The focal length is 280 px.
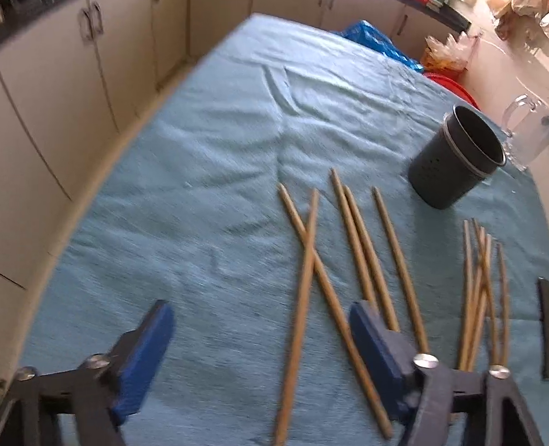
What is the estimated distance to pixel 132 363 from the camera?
0.067 meters

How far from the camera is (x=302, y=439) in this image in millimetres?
152

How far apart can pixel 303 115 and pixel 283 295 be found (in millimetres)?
214

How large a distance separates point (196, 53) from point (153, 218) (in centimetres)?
165.3

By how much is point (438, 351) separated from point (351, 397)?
0.100m

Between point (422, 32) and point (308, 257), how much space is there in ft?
4.774

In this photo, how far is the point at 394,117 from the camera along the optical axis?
36.2 centimetres

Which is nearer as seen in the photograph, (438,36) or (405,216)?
(405,216)

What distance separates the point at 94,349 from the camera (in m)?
0.153

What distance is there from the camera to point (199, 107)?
28.6cm

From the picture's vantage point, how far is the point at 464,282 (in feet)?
0.816

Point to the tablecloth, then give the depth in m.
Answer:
[218,154], 0.258 m

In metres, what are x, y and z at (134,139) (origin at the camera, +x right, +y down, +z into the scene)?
(-0.140, -0.084, 0.247)

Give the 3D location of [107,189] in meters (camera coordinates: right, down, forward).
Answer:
(-0.147, -0.031, 0.214)

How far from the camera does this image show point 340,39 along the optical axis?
18.67 inches

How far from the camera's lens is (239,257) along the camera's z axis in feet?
0.698

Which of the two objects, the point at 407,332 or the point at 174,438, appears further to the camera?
the point at 407,332
